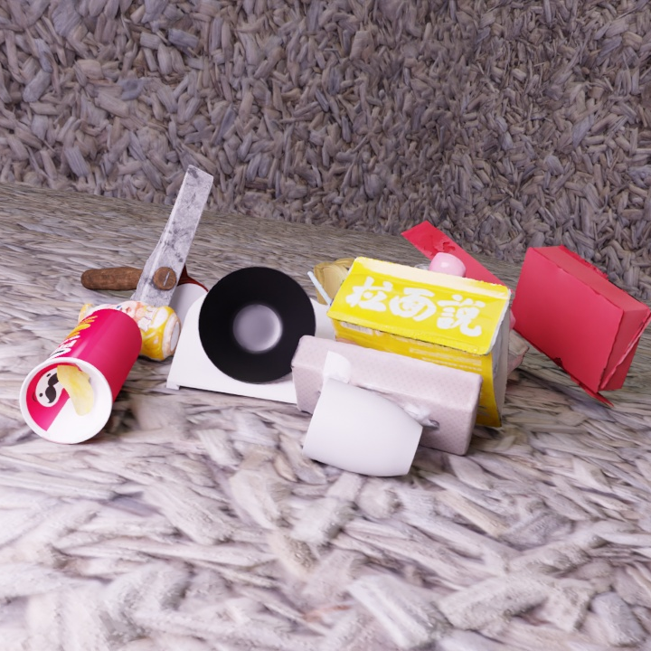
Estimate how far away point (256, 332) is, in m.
0.870
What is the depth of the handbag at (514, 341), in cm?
115.3
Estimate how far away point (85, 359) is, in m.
0.717
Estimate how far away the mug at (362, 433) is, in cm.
73.0
